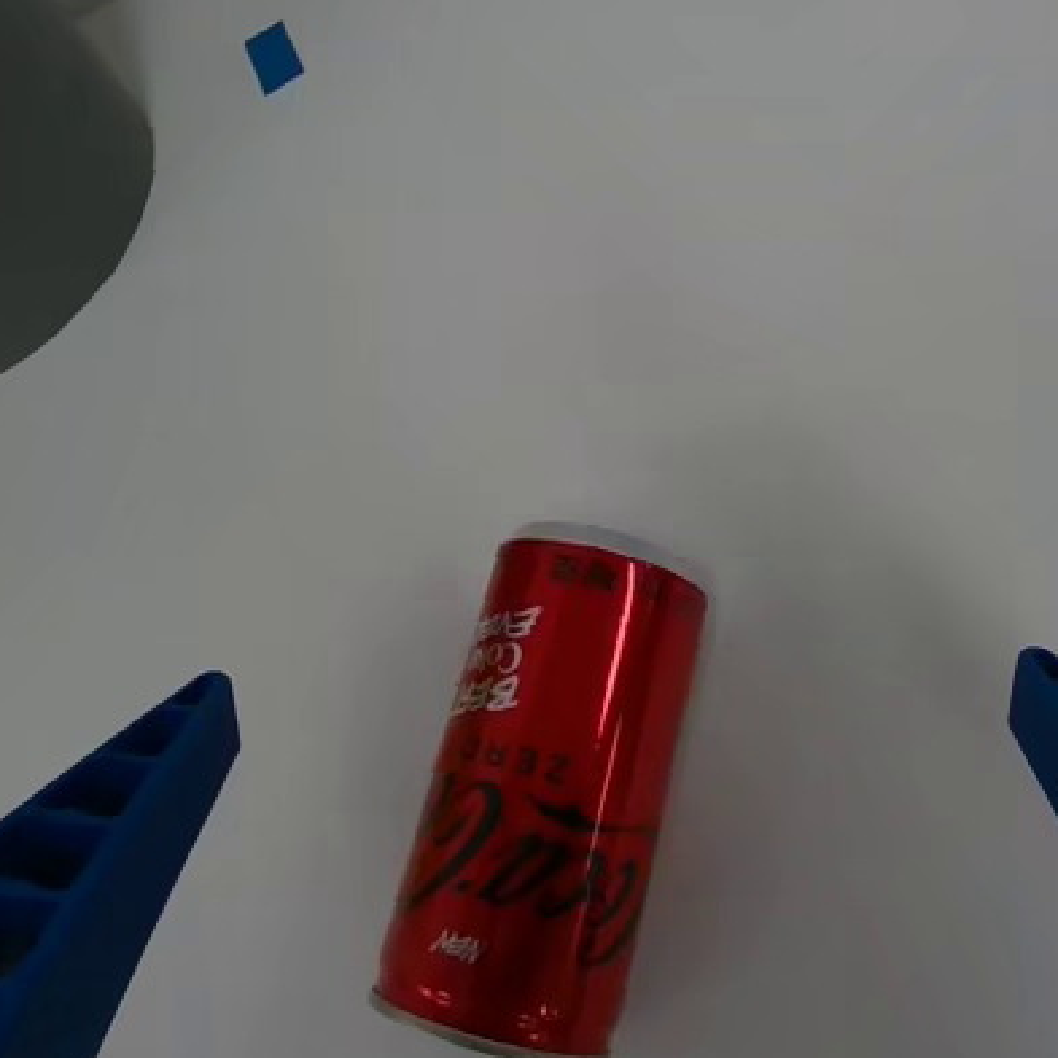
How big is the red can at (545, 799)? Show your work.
Physical size ≈ 12.7 cm
Edge pixels: (483, 1049), (612, 534)
Apparent size = √((612 − 483)² + (1049 − 534)²) = 531 px
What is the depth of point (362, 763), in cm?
28.1
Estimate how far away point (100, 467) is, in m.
0.354
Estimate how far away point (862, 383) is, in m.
0.291
